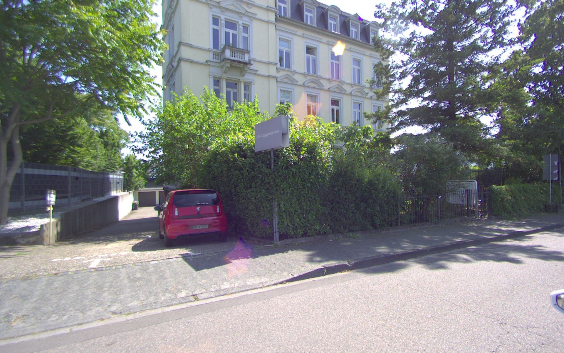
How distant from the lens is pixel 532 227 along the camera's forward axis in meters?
9.86

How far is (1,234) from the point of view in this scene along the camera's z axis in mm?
8304

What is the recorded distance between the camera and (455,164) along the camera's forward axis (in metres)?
10.5

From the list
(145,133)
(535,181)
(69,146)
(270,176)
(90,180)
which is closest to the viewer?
(270,176)

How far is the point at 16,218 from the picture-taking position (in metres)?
9.55

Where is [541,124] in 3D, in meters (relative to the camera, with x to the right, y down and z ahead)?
(13.96, -2.82, 15.68)

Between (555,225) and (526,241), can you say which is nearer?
(526,241)

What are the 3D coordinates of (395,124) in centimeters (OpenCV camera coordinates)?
(599, -279, 1560)

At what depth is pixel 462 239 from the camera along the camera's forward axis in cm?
751

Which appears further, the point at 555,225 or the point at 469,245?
the point at 555,225

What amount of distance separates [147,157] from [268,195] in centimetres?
846

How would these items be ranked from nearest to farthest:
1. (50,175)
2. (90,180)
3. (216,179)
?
1. (216,179)
2. (50,175)
3. (90,180)

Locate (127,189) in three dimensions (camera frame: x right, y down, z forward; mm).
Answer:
(-19466, 1335, 35957)

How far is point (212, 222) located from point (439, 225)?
7482mm

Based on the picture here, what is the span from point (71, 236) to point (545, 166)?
22.7 meters

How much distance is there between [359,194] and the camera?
28.1 feet

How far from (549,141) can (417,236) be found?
44.5ft

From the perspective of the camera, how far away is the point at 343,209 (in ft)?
27.1

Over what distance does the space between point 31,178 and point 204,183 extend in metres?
6.97

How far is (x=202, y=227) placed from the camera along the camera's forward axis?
24.5 feet

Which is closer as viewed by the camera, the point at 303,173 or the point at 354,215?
the point at 303,173

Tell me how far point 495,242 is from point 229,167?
7.58 metres

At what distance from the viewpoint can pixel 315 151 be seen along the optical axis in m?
7.68
